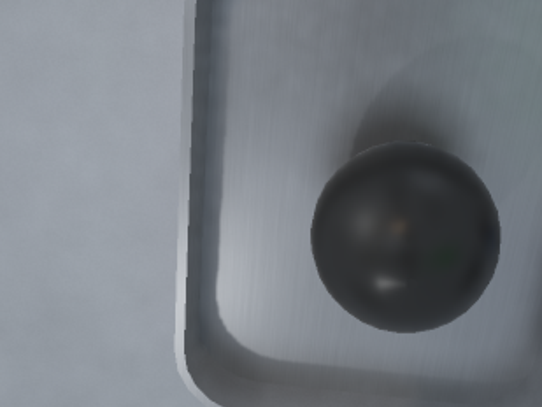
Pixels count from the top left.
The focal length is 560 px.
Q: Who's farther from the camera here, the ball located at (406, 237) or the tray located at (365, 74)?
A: The tray.
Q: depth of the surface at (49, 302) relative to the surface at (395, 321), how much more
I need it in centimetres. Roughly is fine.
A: ~9 centimetres.
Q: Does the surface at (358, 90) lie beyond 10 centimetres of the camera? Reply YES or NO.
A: YES.
